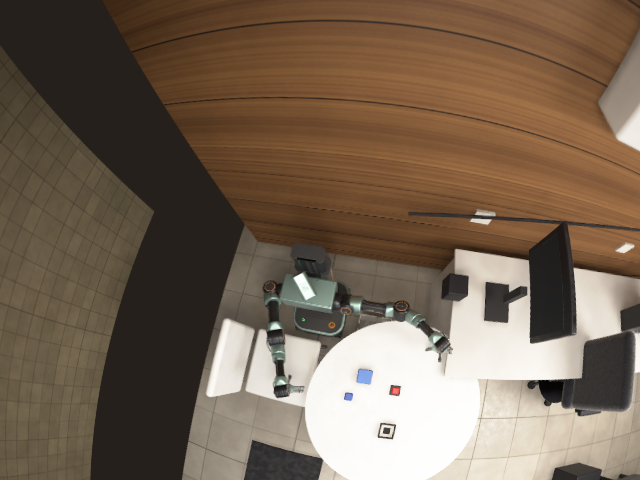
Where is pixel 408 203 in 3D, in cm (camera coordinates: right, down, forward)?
(53.6, -22.1, 168.8)

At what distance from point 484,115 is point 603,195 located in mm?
969

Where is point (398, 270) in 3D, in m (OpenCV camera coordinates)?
(0.729, 0.283, 2.613)

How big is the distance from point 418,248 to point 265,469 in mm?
2350

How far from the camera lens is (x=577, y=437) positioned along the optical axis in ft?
5.296

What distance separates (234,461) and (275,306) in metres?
1.734

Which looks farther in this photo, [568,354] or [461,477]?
[461,477]

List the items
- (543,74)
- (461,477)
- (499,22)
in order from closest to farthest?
(499,22) < (543,74) < (461,477)

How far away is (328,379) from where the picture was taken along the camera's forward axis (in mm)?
1612

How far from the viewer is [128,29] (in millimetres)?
805

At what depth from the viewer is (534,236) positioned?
1640 mm

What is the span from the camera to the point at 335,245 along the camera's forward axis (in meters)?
2.547

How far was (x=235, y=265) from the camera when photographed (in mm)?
2806

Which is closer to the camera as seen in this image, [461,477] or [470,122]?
[470,122]

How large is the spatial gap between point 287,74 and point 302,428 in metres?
2.528

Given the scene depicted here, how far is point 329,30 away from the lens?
799 millimetres

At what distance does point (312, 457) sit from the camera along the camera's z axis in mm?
1986

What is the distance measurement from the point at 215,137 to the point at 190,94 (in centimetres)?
32.1

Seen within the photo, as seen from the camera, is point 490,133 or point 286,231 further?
point 286,231

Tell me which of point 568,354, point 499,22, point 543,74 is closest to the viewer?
point 499,22

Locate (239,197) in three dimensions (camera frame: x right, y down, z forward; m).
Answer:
(-0.596, -0.315, 2.072)

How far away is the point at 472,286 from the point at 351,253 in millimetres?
1200

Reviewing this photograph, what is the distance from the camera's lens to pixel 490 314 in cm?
158.2
